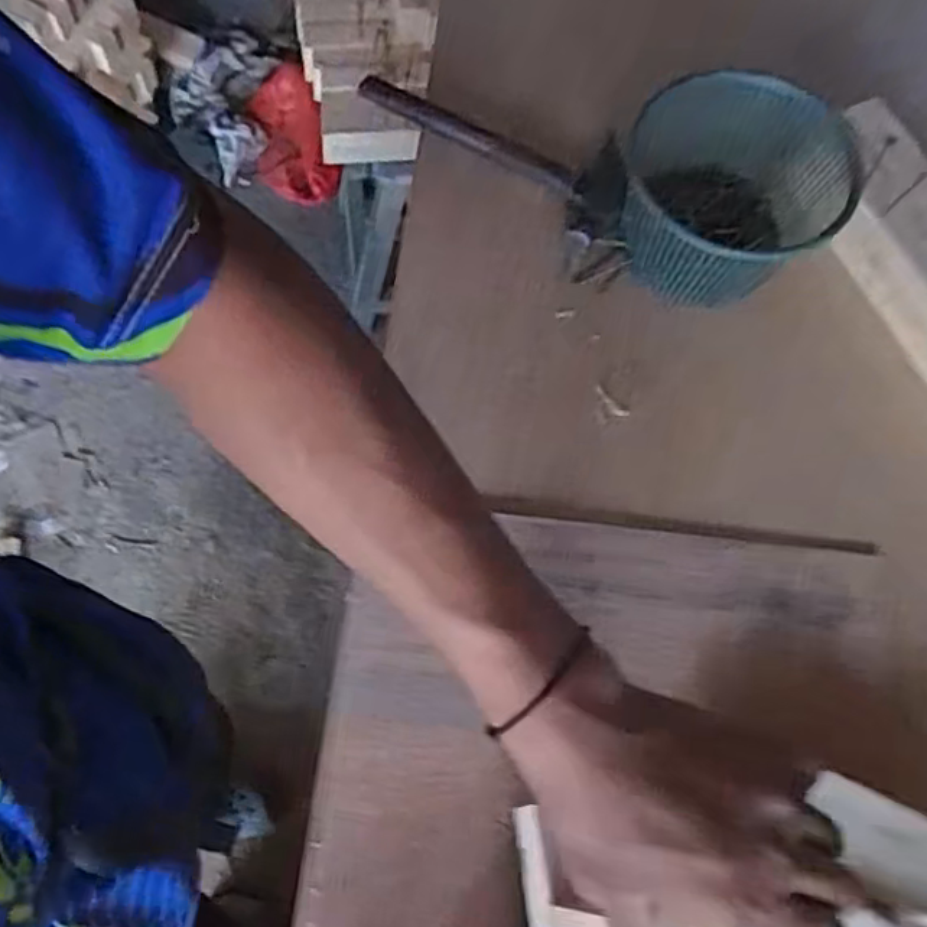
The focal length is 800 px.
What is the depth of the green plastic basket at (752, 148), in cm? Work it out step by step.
Endpoints: (625, 187), (862, 187)
True size: about 20.8 cm
Size in the image = 862 - 625 = 237 px
Distance = focal length * true size / size in the image = 800 * 20.8 / 237 = 70.2 cm
